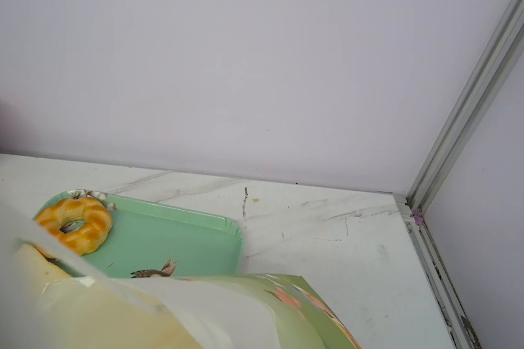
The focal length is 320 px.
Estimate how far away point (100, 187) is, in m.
0.545
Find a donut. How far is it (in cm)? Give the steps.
Pixel: (86, 209)
Edge pixels: (60, 241), (95, 199)
Apparent size = √((95 - 60)² + (241 - 199)²) = 55 px
Real size ≈ 7.6 cm
Distance from the camera = focal length × real size / apparent size = 320 × 7.6 / 55 = 44.2 cm
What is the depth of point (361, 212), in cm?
55.9
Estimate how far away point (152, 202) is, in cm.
50.9
